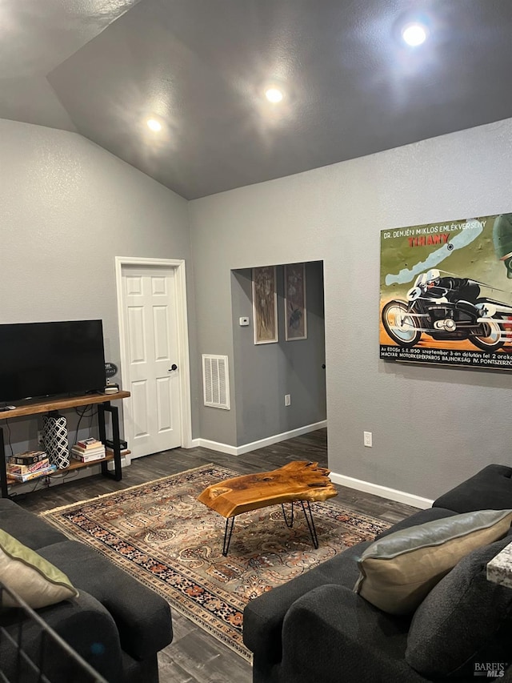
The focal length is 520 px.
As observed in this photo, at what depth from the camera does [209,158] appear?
4633 mm

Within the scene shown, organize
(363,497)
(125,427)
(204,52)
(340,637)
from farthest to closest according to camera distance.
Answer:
(125,427) → (363,497) → (204,52) → (340,637)

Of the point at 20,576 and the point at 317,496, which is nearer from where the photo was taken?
the point at 20,576

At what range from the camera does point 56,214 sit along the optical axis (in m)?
4.57

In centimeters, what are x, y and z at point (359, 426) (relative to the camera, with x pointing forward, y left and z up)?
(424, -85, -70)

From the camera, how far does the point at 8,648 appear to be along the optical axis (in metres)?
1.51

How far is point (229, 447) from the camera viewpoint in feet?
17.8

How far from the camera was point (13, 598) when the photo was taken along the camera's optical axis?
4.32 ft

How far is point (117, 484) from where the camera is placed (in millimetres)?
4617

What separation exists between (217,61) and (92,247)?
2129mm

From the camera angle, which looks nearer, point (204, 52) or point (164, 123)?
point (204, 52)

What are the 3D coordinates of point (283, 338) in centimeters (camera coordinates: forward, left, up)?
(584, -31, 4)

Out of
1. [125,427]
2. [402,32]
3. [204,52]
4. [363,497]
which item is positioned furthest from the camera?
[125,427]

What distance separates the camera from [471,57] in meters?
2.86

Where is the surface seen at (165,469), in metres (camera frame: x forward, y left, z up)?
(4.98, 0.88, -1.23)

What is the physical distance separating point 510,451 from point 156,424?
3413mm

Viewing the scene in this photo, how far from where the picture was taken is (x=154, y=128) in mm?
4328

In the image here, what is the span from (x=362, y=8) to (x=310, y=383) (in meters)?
4.17

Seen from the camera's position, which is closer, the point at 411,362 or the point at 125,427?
the point at 411,362

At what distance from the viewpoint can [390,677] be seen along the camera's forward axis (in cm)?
142

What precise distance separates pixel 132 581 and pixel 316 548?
5.10ft

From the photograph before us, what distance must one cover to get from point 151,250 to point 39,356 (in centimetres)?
160

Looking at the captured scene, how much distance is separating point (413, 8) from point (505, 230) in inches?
55.4
